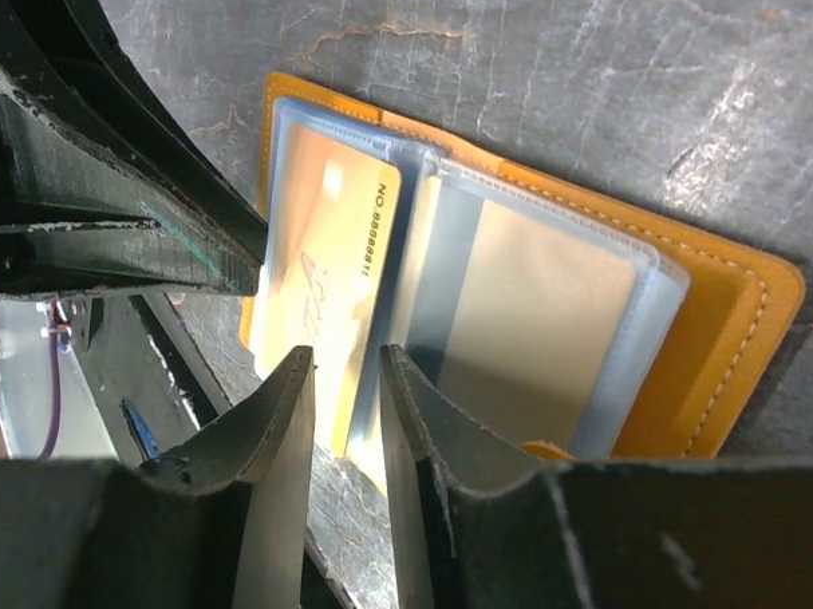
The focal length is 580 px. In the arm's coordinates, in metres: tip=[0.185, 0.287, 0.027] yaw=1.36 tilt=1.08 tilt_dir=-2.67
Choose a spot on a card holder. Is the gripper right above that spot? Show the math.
Card holder: at (740, 307)
Spot straight below the gripper: (363, 353)
Gap right in the picture ≈ 0.083 m
Gap up in the picture ≈ 0.021 m
Picture right, in the arm's axes = (cos(yaw), sin(yaw)) = (cos(1.36), sin(1.36)) = (0.209, 0.978)
Picture up, in the arm's axes = (-sin(yaw), cos(yaw)) = (-0.978, 0.209)
Move = gap right × picture right + gap up × picture up = 0.083 × (0.209, 0.978) + 0.021 × (-0.978, 0.209) = (-0.003, 0.086) m
Target = tip + move = (0.185, 0.287) + (-0.003, 0.086) = (0.182, 0.373) m
Distance to move = √((-0.003)² + 0.086²) = 0.086 m
Lined up (within 0.02 m)? 0.086 ≥ 0.02, so no
